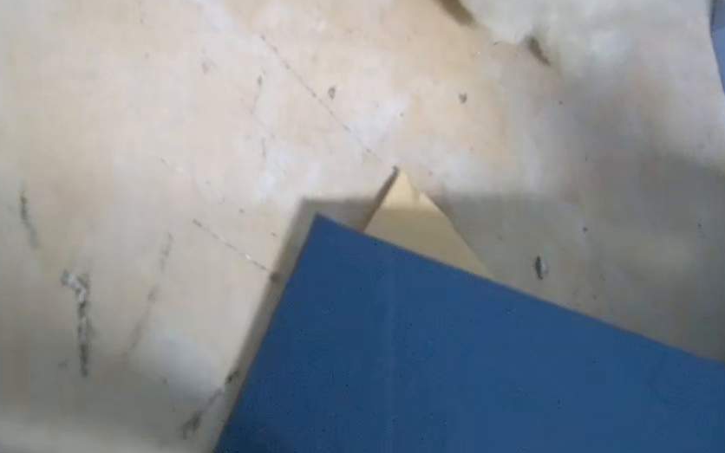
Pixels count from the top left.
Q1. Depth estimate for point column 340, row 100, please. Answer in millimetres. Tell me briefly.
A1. From the viewpoint of this photo, point column 340, row 100 is 136 mm away.

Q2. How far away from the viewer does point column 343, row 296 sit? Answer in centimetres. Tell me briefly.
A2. Relative to the camera, point column 343, row 296 sits at a depth of 11.8 cm.

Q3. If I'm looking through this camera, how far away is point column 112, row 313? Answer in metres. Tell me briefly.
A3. Seen from the camera, point column 112, row 313 lies at a depth of 0.096 m.

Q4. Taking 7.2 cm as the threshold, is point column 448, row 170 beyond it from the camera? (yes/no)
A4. Yes

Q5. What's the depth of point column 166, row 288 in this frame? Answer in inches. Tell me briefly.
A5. Point column 166, row 288 sits 4.0 in from the camera.

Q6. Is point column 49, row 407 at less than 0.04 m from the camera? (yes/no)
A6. No

